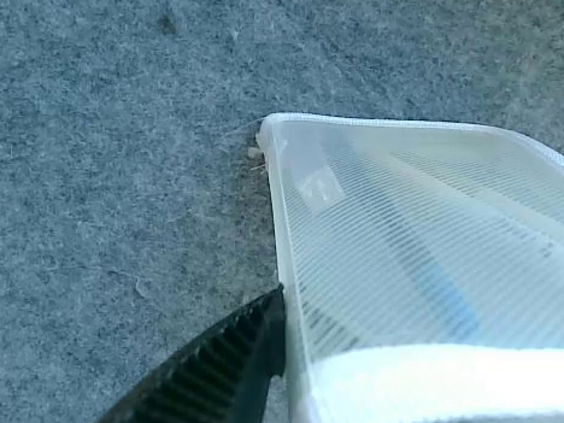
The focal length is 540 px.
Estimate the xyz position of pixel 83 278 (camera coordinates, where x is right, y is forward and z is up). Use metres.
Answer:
(-0.094, 0.262, -0.032)

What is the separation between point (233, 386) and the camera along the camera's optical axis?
0.340 ft

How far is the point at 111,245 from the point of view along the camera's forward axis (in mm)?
264

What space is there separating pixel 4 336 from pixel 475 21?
0.278m

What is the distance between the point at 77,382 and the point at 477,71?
0.815 ft

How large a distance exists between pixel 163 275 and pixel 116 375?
51 millimetres

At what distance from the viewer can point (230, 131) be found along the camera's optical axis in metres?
0.271

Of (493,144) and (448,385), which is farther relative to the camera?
(493,144)

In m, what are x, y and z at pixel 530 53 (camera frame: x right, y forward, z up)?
(0.128, 0.280, 0.081)

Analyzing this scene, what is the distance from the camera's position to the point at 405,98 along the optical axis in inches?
10.83

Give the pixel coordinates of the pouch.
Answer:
(459,264)

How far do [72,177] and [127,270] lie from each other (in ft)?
0.169

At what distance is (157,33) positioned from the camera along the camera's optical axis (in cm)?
27.3

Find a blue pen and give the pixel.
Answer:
(441, 300)

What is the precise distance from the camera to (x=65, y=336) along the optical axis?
26.0 centimetres

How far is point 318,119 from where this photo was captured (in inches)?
10.60

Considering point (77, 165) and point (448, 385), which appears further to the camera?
point (77, 165)

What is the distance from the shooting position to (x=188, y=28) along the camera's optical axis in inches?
10.79
